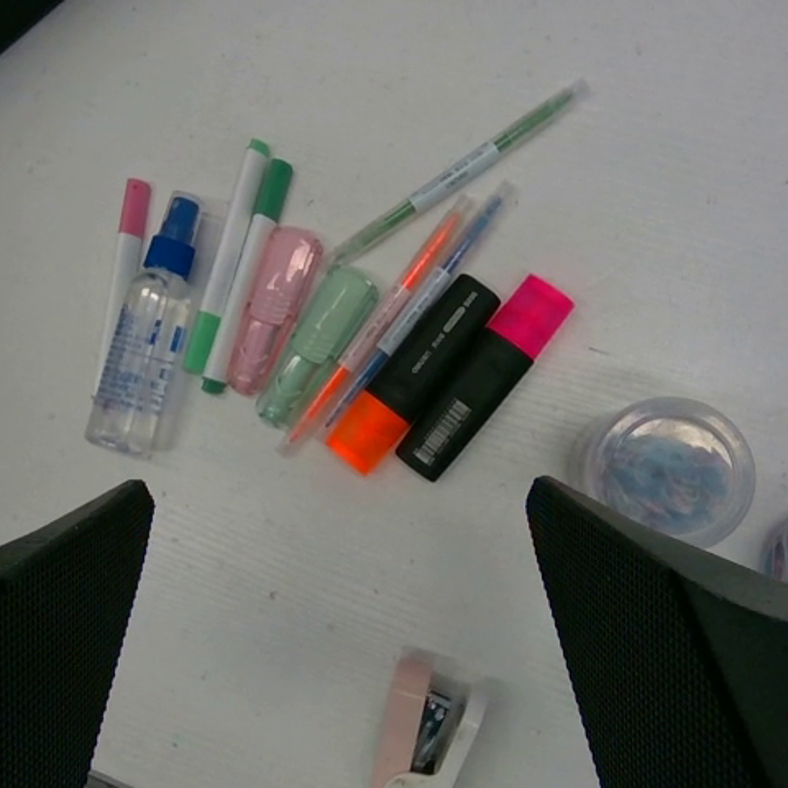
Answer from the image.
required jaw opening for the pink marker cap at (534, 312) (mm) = 25
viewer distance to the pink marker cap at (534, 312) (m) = 0.29
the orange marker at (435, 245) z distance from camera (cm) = 31
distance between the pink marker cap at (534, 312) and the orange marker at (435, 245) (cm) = 6
